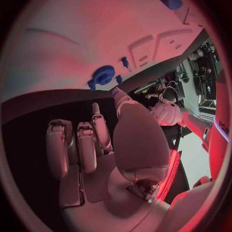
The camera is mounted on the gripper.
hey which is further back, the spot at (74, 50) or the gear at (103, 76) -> the gear at (103, 76)
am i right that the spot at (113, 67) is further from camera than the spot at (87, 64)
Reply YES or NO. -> YES
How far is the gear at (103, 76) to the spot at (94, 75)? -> about 0.022 m
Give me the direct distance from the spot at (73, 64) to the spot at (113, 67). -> about 0.098 m
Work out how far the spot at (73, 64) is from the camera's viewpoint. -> about 0.086 m
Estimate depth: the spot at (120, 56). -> about 0.120 m
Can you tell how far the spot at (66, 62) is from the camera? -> about 0.074 m
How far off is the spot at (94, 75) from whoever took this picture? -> about 0.143 m
